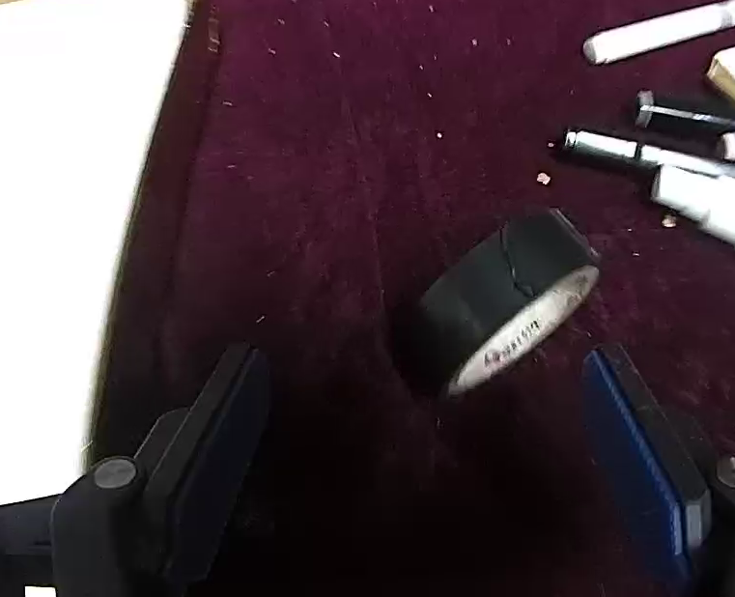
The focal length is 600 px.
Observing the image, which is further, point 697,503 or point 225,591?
point 225,591

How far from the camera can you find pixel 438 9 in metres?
0.25

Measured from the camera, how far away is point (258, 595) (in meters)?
0.15

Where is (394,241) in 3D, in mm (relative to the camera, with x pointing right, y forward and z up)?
(9, 200, 19)

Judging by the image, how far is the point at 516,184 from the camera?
208 millimetres

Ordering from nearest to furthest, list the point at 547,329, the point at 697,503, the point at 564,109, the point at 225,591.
the point at 697,503
the point at 225,591
the point at 547,329
the point at 564,109

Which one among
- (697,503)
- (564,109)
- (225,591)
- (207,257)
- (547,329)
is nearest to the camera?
(697,503)

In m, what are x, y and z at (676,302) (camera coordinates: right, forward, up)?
(0.105, 0.184, -0.005)

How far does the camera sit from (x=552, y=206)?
0.20 metres

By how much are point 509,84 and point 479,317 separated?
5.42 inches

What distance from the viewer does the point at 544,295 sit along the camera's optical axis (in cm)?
13.0

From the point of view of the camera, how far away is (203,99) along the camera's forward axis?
8.71 inches

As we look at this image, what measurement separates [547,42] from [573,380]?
156 millimetres

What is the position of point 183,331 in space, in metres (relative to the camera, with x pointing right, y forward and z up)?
(-0.060, 0.188, -0.012)

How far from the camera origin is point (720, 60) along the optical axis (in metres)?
0.21

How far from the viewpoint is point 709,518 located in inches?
2.70

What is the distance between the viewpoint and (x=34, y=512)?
79 mm

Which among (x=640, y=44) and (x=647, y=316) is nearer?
(x=647, y=316)

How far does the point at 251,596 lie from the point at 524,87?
0.21 metres

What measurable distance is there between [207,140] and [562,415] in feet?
0.54

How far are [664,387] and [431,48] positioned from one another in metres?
0.17

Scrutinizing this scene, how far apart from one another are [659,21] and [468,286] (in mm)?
194

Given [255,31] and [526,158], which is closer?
[526,158]
